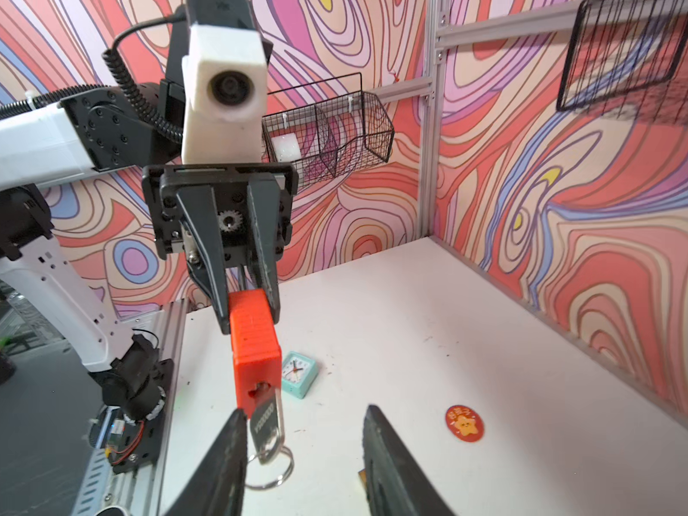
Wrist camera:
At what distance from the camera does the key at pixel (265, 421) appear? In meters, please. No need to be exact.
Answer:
Roughly 0.12 meters from the viewpoint.
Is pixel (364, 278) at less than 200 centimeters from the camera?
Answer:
Yes.
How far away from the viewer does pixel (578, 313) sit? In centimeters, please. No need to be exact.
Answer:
Around 59 centimeters.
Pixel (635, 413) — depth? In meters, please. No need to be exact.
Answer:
Depth: 0.47 meters.
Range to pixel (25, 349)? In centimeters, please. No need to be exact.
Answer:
About 63 centimeters.
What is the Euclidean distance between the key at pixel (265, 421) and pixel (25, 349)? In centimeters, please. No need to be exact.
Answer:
Looks like 95 centimeters.
